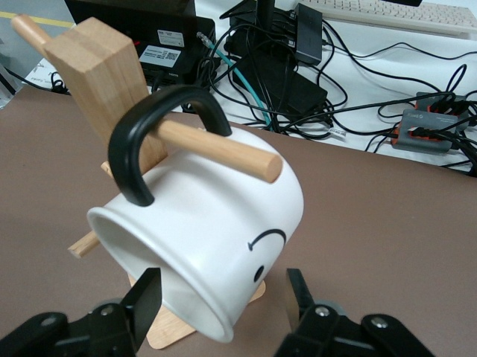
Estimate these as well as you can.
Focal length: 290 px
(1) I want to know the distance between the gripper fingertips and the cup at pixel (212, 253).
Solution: 0.050 m.
